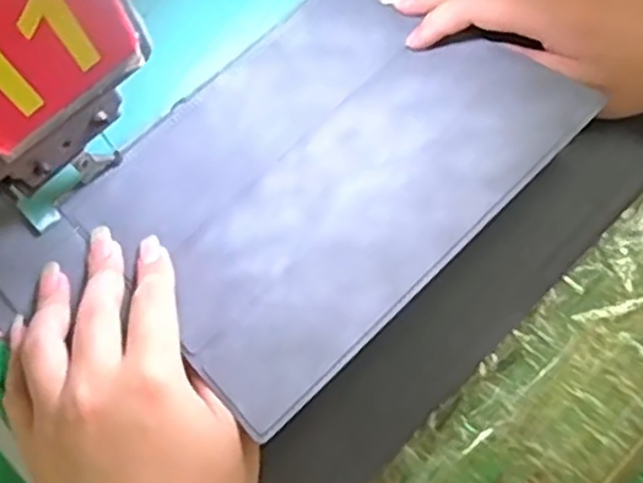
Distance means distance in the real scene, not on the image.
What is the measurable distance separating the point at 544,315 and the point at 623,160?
0.305 feet

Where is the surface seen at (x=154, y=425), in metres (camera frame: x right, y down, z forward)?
(-0.069, 0.076, 0.331)

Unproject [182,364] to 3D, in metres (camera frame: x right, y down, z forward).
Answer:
(-0.062, 0.054, 0.355)

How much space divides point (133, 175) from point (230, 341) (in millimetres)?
118

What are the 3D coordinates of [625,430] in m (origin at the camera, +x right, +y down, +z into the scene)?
(0.149, 0.092, 0.382)

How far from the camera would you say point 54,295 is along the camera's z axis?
1.300 ft

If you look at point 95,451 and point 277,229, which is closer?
point 95,451

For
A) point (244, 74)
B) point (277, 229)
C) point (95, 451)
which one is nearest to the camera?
point (95, 451)

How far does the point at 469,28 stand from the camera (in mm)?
407

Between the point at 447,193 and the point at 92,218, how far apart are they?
0.622 feet

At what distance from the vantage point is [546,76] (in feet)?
1.284

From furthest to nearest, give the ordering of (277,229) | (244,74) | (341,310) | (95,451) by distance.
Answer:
1. (244,74)
2. (277,229)
3. (341,310)
4. (95,451)

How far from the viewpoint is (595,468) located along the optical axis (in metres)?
0.378

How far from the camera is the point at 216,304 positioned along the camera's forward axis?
0.381 metres

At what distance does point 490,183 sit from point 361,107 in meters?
0.093

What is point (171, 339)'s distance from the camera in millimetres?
359

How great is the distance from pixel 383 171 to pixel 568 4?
0.125 meters

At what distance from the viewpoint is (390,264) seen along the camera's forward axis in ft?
1.191

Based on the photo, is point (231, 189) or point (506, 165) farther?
point (231, 189)

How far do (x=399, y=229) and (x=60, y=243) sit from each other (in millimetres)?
181

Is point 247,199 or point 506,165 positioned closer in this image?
point 506,165

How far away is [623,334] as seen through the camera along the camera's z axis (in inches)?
15.58

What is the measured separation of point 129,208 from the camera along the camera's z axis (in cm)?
41.9
